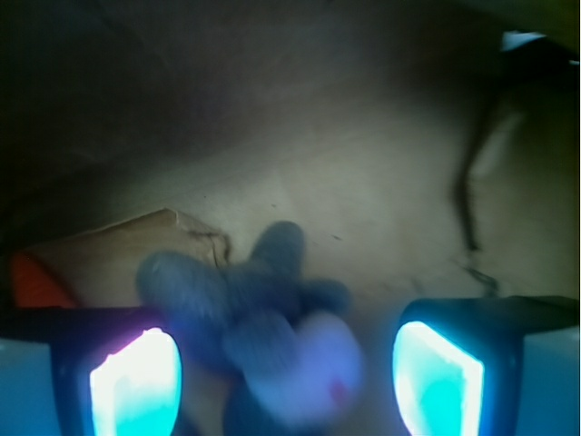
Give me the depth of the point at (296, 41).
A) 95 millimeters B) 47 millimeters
A
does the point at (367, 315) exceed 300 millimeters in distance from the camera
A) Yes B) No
B
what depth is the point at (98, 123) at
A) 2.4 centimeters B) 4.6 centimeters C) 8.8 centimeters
C
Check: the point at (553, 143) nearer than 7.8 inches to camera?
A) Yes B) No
A
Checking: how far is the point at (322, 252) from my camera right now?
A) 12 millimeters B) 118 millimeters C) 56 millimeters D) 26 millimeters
B
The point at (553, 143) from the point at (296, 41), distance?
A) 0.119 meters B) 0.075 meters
A
